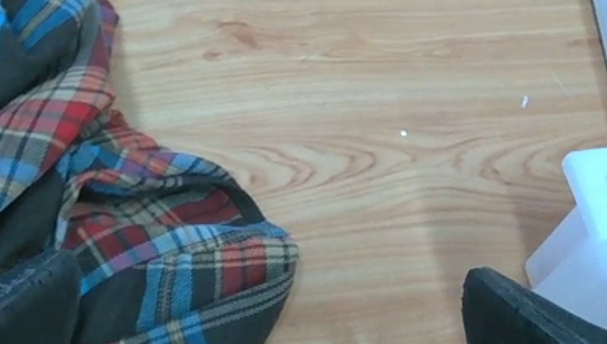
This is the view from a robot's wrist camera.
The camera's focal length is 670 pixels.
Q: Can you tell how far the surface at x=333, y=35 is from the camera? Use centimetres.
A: 34.9 centimeters
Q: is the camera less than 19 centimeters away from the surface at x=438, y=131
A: No
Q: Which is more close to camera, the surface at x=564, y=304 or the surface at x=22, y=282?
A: The surface at x=22, y=282
